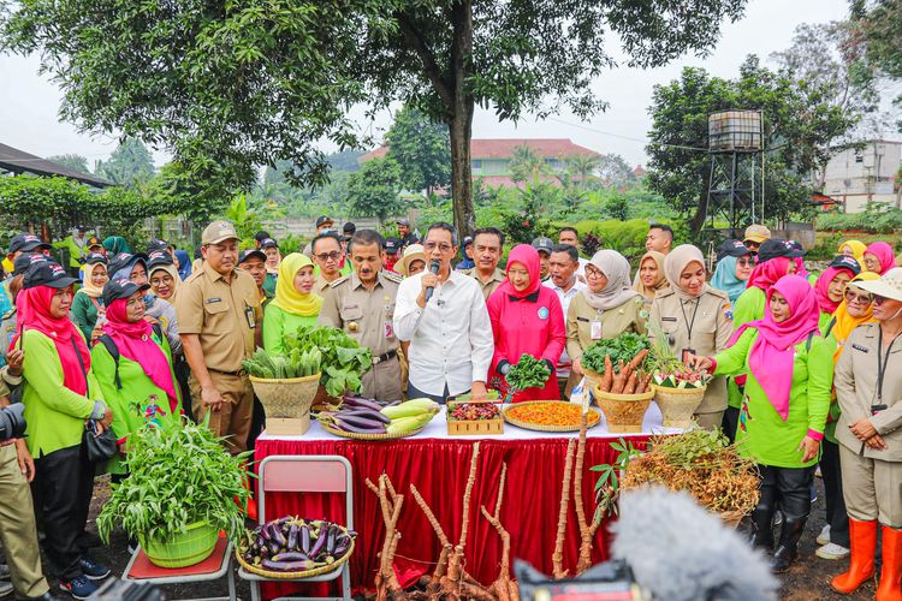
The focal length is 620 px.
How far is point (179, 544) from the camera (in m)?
2.912
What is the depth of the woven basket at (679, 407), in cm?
344.3
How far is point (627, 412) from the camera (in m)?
3.424
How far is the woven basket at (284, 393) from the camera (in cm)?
345.1
